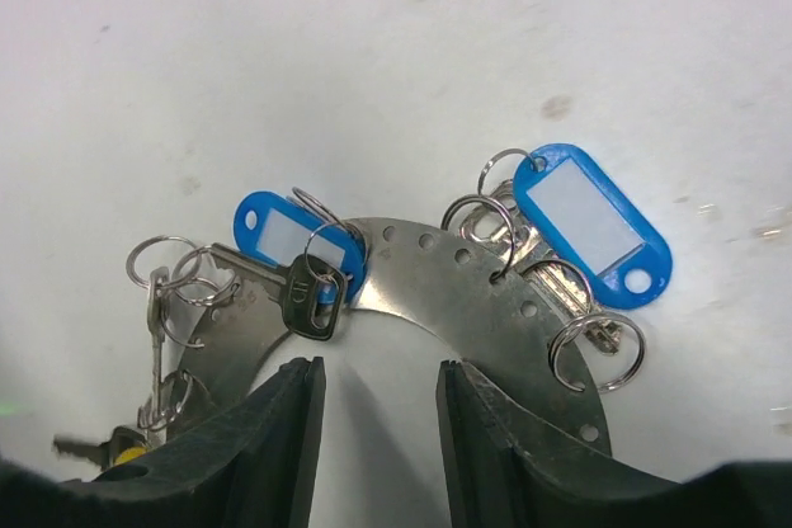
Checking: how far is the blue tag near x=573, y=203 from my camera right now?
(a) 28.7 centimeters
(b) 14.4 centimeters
b
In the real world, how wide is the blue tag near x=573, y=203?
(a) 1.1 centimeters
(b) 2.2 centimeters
b
